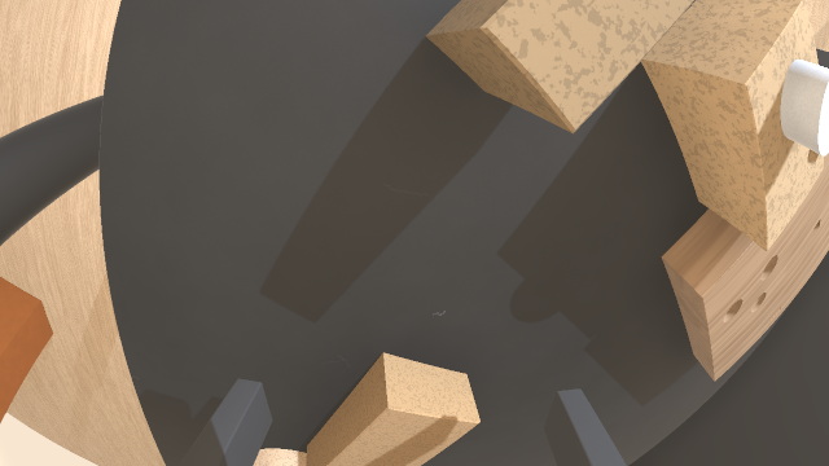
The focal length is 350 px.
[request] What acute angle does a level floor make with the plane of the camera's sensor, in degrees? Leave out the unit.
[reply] 31
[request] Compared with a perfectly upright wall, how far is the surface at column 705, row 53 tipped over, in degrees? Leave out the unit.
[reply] 0
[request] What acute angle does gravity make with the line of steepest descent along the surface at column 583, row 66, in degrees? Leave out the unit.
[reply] 90
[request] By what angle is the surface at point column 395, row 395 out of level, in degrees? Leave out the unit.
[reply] 90
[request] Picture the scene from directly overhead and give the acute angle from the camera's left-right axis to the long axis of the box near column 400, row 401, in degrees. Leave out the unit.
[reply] 59
